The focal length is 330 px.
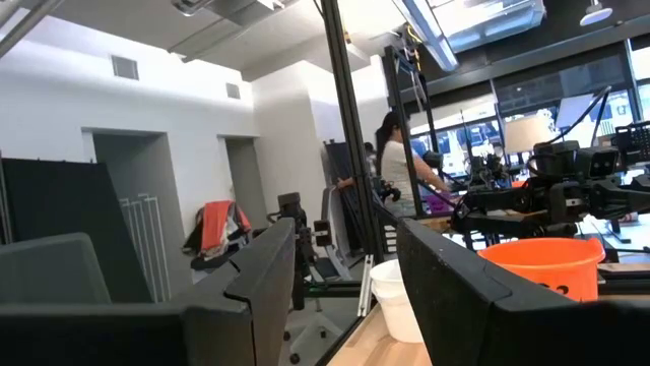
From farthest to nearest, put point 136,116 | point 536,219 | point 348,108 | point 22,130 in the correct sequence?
point 136,116 > point 22,130 > point 348,108 > point 536,219

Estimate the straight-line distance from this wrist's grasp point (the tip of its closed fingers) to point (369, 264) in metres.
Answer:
0.71

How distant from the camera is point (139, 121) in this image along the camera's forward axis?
3115 mm

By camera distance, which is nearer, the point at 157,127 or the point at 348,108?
the point at 348,108

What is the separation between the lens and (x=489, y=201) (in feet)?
2.50

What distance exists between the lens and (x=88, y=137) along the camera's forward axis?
2.75 m

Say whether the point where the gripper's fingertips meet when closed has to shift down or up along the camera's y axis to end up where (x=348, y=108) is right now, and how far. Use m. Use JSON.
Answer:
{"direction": "up", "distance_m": 0.200}

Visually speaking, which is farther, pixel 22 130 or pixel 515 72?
pixel 515 72

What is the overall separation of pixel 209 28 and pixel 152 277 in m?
2.72

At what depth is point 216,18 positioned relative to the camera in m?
3.00

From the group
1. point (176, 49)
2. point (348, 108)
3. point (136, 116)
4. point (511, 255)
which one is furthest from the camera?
point (176, 49)

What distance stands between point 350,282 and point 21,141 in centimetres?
273.4

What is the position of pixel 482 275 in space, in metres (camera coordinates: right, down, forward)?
(0.033, 0.019, 0.068)

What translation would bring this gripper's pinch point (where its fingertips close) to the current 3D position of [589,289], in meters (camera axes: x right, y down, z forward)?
(0.356, 0.131, 0.341)

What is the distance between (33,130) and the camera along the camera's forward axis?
2427 millimetres

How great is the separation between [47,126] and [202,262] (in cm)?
190.7

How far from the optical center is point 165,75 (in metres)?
3.40

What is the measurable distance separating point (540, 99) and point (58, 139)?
5110 mm

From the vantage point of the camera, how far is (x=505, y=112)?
429.3 cm

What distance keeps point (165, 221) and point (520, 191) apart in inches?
140.44

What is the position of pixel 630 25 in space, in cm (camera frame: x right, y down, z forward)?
(342.6, -172.4, 367.0)

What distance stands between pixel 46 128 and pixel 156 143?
1.04 meters

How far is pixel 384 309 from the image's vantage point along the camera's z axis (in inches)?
23.62

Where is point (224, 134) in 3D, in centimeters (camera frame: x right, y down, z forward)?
(-116.6, -54.7, 393.7)

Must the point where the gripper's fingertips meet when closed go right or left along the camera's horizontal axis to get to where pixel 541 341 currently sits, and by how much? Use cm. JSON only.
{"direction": "right", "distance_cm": 2.1}

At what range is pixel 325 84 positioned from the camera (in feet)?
14.04
